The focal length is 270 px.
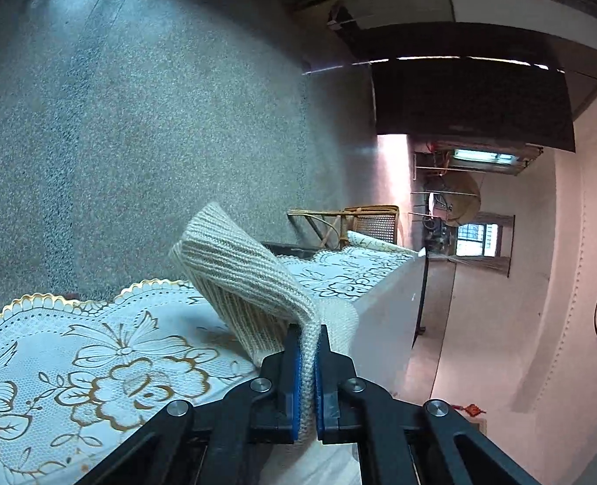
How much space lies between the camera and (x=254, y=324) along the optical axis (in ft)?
0.43

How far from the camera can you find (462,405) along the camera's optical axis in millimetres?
4091

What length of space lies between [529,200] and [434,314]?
12.630 ft

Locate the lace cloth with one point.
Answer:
(64, 358)

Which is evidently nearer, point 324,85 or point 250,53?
point 250,53

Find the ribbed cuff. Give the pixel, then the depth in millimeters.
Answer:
(240, 271), 121 millimeters

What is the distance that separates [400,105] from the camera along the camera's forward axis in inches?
97.96

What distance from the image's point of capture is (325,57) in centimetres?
157.5

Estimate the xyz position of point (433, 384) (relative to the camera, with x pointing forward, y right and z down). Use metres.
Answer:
(4.895, 3.040, 3.171)

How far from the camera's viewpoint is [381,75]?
2.48m

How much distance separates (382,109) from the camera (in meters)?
2.60

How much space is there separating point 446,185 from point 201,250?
20.629 feet

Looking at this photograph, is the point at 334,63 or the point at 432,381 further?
the point at 432,381

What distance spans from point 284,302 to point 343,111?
6.757ft

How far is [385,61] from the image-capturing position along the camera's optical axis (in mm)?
2405

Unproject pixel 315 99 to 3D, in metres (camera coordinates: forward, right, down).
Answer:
(1.523, 0.103, -0.905)

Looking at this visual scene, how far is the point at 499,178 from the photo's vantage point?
474.1cm

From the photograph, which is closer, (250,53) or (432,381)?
(250,53)

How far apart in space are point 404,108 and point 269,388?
3.06m
